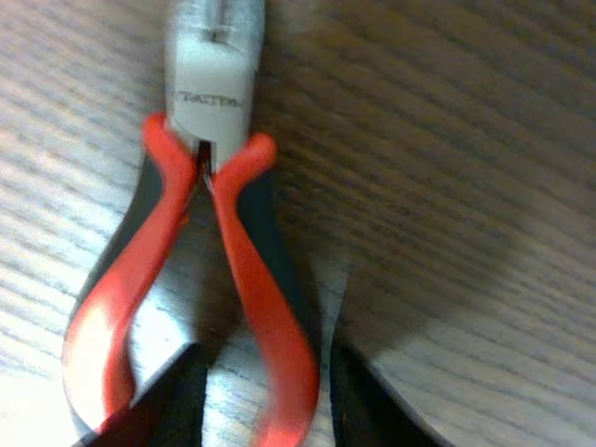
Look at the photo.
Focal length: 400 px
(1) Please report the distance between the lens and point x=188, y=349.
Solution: Around 0.087 m
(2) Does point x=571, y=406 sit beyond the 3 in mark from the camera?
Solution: Yep
